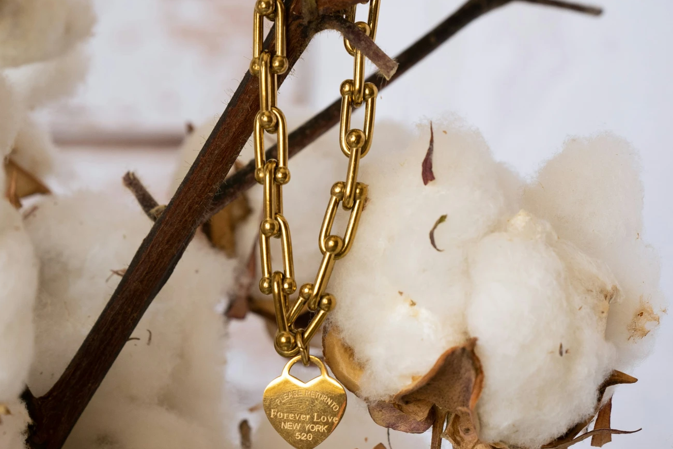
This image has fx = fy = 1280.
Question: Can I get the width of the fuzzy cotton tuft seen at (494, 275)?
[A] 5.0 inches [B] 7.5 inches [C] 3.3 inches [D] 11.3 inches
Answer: [C]

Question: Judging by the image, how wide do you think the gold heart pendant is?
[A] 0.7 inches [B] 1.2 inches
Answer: [A]

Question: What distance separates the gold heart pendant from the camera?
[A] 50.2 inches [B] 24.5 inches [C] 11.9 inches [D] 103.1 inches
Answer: [C]

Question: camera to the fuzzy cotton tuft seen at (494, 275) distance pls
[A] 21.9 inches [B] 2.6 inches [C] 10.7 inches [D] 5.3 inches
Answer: [C]

